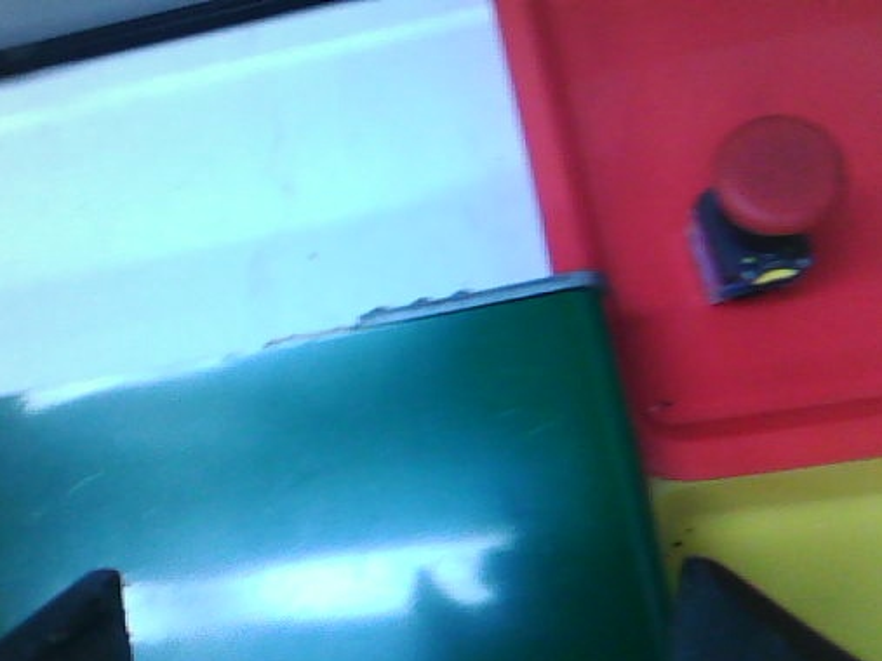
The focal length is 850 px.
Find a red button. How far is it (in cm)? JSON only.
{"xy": [776, 166], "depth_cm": 26.0}
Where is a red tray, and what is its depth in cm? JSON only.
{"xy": [827, 369], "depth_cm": 31.8}
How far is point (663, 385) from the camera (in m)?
0.325
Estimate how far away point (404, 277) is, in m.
0.355
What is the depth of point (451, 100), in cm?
36.8
